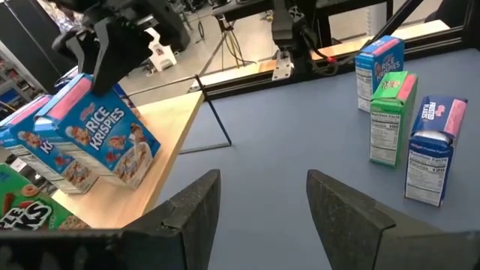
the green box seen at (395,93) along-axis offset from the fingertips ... 21 cm
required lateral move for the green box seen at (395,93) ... right
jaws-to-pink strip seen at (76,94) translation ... 19 cm left, 1 cm up, 16 cm forward
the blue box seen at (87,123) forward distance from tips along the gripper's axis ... 15 cm
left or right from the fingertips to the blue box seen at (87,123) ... left
